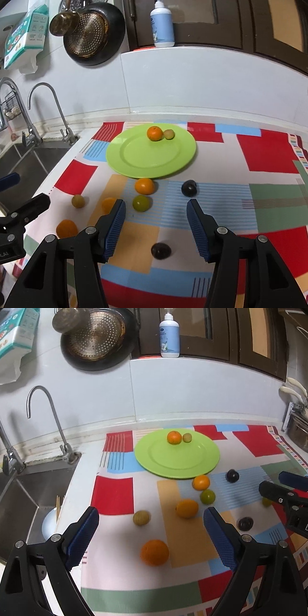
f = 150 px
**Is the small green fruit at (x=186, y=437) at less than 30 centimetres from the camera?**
no

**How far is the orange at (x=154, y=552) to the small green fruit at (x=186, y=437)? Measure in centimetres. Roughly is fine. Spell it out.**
thirty-two centimetres

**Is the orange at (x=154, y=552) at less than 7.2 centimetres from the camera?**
no

